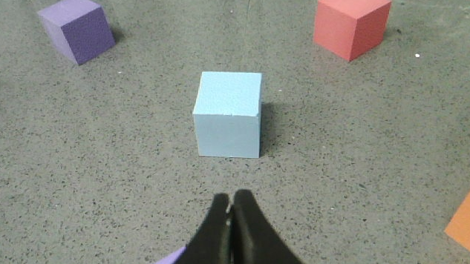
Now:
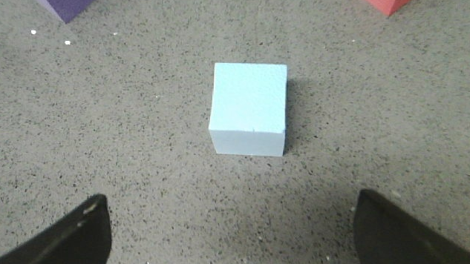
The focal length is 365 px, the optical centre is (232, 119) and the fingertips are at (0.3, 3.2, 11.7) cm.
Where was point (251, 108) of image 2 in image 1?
[230, 99]
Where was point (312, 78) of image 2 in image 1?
[287, 102]
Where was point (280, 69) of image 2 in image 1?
[256, 75]
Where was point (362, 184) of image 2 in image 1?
[331, 179]
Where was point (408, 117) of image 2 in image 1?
[370, 129]
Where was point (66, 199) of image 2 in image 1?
[53, 193]
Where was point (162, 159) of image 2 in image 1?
[149, 161]
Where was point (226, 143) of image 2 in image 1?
[207, 133]
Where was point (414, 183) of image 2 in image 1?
[378, 178]
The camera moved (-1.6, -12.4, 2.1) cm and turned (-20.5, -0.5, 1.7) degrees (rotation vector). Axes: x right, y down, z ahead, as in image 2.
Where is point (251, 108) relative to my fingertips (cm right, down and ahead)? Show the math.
Match in image 1: (230, 99)
Lens distortion: small
With the camera's turn undone = (230, 99) rotated by (20.5, 0.5, -1.7) degrees = (230, -41)
Disparity in y = -41 - 108 = -149 px
Pixels from centre = -41 - 119 = -160 px
Depth = (focal length · move down - pixels from centre · move ahead) / disparity = (365 · (-12.4) - (-160) · 2.1) / (-149) = (-4526 - (-336)) / (-149) = -4190 / (-149) = 28.1 cm
Right of the camera = (x - centre x) · depth / focal length = (251 - 232) · 28.1 / 365 = 1.5 cm
Down from the camera = (y - centre y) · depth / focal length = (108 - 119) · 28.1 / 365 = -0.8 cm
Offset = (right, down, depth) - fingertips = (1.5, -0.8, 28.1) - (0.3, 3.2, 11.7) = (1.2, -4.0, 16.4) cm
Between the fingers? no
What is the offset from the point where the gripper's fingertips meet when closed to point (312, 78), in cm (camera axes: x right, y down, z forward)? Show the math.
Match in image 1: (287, 102)
Lens distortion: small
With the camera's turn undone = (287, 102) rotated by (20.5, 0.5, -1.7) degrees = (293, -39)
Disparity in y = -39 - 78 = -117 px
Pixels from centre = -39 - 119 = -158 px
Depth = (focal length · move down - pixels from centre · move ahead) / disparity = (365 · (-12.4) - (-158) · 2.1) / (-117) = (-4526 - (-331.8)) / (-117) = -4194.2 / (-117) = 35.8 cm
Right of the camera = (x - centre x) · depth / focal length = (312 - 232) · 35.8 / 365 = 7.8 cm
Down from the camera = (y - centre y) · depth / focal length = (78 - 119) · 35.8 / 365 = -4.0 cm
Offset = (right, down, depth) - fingertips = (7.8, -4.0, 35.8) - (0.3, 3.2, 11.7) = (7.5, -7.2, 24.1) cm
Between the fingers? no
